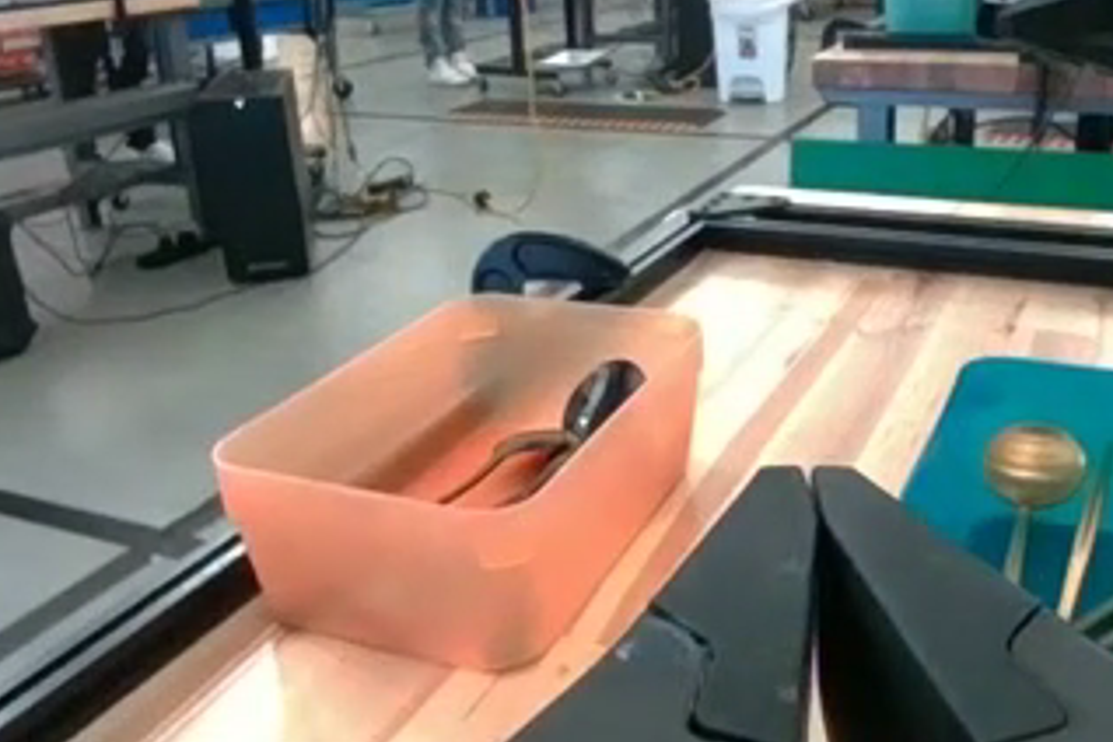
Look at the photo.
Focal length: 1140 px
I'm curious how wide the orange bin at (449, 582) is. 17.5 centimeters
